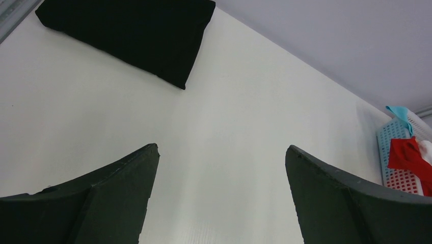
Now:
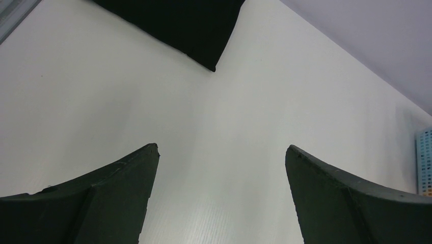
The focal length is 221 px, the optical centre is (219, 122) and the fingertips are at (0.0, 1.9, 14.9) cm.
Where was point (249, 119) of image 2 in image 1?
[223, 129]
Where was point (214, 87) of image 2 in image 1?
[186, 103]
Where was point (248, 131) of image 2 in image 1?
[224, 140]
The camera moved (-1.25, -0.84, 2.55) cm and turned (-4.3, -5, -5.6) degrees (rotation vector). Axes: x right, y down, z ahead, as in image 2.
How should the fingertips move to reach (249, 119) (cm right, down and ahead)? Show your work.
Match in image 1: (223, 129)
Lens distortion: small
Without the rotation = (223, 129) rotated by (4.3, 5, 5.6) degrees = (242, 114)
Shift in x = 242 - 249 = -7 px, too small to triangulate
Depth by eye ≈ 41.1 cm
Right of the camera ≈ 5.5 cm
Down from the camera ≈ -0.4 cm
From the fingertips = (right, down, depth) - fingertips = (5.5, -0.4, 41.1) - (0.0, 1.9, 14.9) = (5.5, -2.3, 26.2) cm
Between the fingers? no
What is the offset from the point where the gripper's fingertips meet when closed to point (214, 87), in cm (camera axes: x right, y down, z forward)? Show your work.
Match in image 1: (186, 103)
Lens distortion: small
Without the rotation = (186, 103) rotated by (4.3, 5, 5.6) degrees = (208, 84)
Shift in x = 208 - 214 = -6 px, too small to triangulate
Depth by eye ≈ 39.6 cm
Right of the camera = (x - centre x) × depth / focal length = (214 - 219) × 39.6 / 221 = -0.9 cm
Down from the camera = (y - centre y) × depth / focal length = (87 - 122) × 39.6 / 221 = -6.3 cm
From the fingertips = (right, down, depth) - fingertips = (-0.9, -6.3, 39.6) - (0.0, 1.9, 14.9) = (-0.9, -8.2, 24.7) cm
Between the fingers? no
